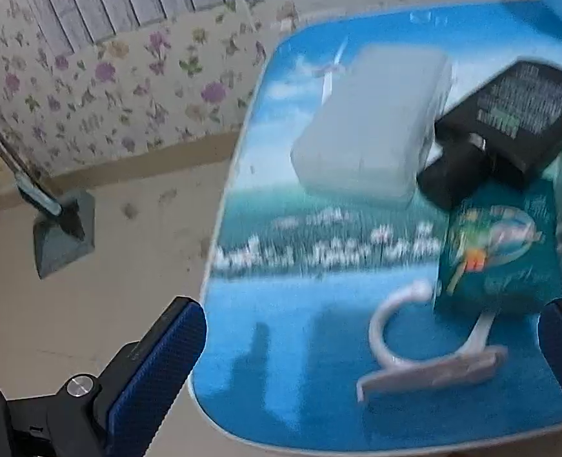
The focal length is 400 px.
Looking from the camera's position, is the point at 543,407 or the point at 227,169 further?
the point at 227,169

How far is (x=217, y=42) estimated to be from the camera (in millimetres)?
830

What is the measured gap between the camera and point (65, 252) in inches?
42.95

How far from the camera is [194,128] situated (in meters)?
1.050

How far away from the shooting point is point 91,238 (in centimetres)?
110.7

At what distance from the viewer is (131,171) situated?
3.893 feet

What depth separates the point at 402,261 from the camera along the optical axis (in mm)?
170

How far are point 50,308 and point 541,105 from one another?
1.241 meters

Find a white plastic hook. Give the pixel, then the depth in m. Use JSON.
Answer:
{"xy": [434, 372], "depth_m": 0.130}

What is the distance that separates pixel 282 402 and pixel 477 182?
0.134m

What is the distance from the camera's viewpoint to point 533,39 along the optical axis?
0.241 metres

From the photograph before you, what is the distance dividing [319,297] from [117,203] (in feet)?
3.720

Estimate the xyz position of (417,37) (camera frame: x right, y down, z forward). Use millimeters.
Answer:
(107, -156, 282)

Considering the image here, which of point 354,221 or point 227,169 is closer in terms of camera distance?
point 354,221

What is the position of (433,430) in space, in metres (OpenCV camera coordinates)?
(0.051, 0.076, 0.125)

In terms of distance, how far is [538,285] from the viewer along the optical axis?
122 mm

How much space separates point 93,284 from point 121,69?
572 millimetres

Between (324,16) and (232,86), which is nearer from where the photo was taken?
(324,16)
